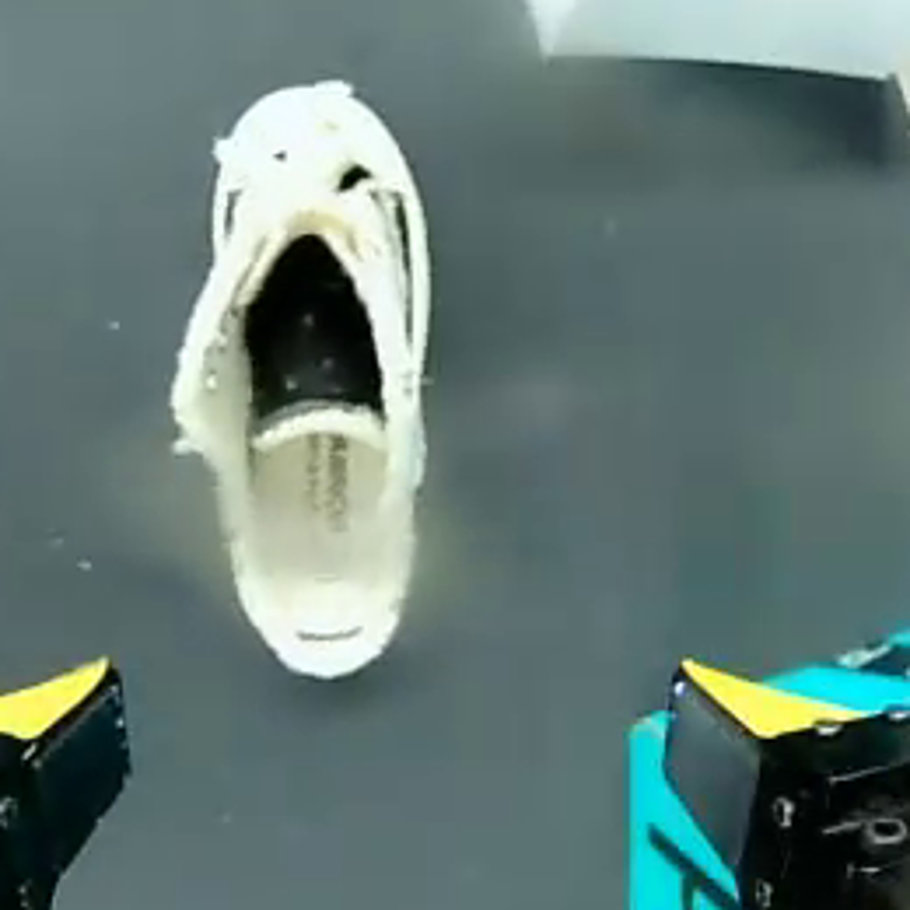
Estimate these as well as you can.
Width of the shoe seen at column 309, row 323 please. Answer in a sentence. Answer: To grasp the shoe seen at column 309, row 323, the gripper must open about 3.6 inches.
